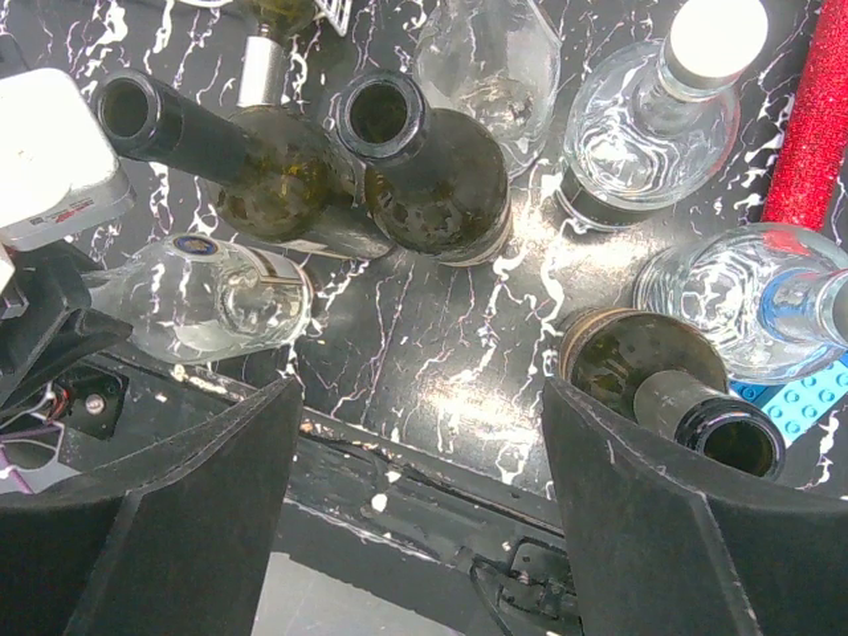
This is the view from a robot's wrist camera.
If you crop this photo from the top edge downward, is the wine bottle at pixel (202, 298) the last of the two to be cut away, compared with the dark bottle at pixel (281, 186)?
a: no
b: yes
b

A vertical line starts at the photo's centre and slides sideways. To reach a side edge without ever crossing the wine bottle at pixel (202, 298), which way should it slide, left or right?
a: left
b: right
b

